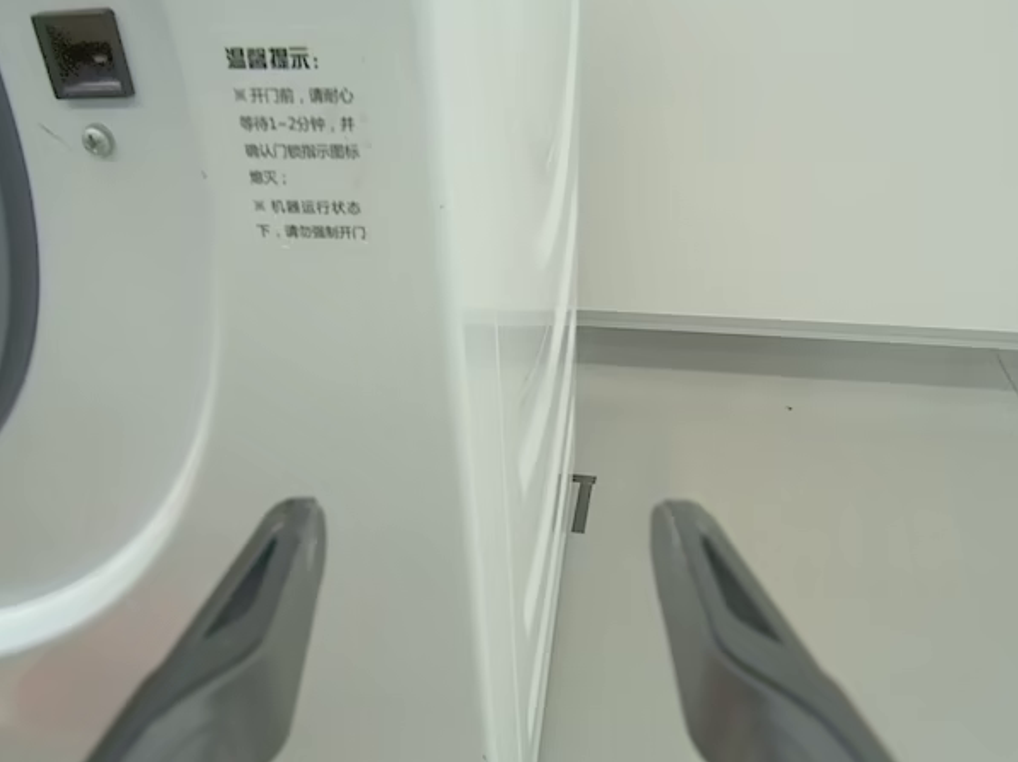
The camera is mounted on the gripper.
**To centre the Chinese notice in the frame, would a right or left pan of the camera help?**
Left

**Which half, top or bottom, does the Chinese notice occupy after the frame is given a three-quarter turn clockwise?**
Bottom

**To move the washing machine @ (132, 84) closer to the middle of the picture, which way would it have to go, left or right?**
Right

